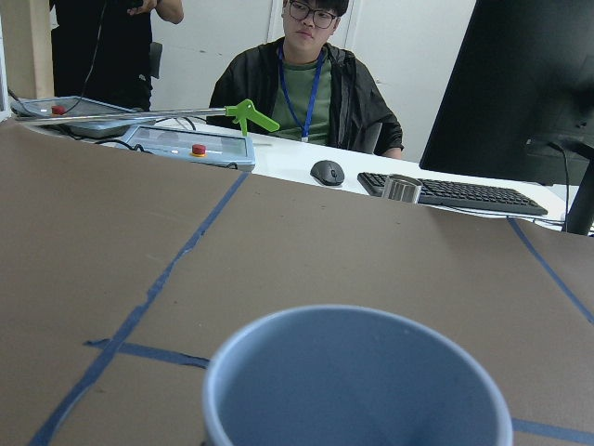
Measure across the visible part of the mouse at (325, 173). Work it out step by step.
True size: about 7.9 cm
Edge pixels: (310, 173), (343, 173)
Apparent size = 343 - 310 = 33 px
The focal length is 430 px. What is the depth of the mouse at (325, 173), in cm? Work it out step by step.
Distance from the camera = focal length * true size / apparent size = 430 * 7.9 / 33 = 102.9 cm
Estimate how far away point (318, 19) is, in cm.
128.5
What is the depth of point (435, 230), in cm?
56.1
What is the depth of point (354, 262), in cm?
44.5
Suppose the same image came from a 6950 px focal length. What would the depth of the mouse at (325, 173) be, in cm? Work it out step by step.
Distance from the camera = focal length * true size / apparent size = 6950 * 7.9 / 33 = 1663.8 cm
